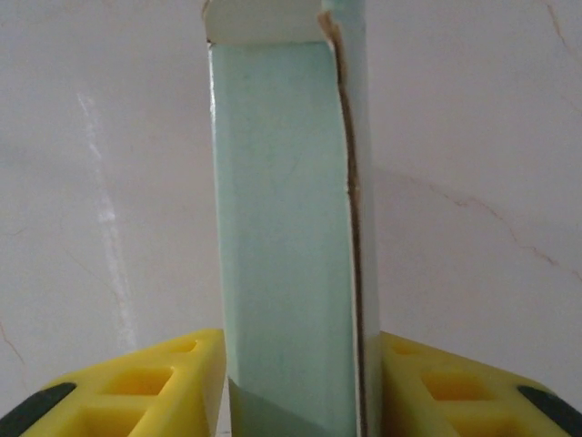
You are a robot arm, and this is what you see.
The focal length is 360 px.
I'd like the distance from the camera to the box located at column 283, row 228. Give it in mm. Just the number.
68

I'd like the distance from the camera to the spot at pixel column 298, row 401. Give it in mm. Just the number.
68

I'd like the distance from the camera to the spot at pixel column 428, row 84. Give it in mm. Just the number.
202

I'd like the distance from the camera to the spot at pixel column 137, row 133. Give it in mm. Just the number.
199

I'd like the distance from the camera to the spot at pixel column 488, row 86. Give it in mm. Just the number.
203

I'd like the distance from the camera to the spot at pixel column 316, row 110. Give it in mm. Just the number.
66

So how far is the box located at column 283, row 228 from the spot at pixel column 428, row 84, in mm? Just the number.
175

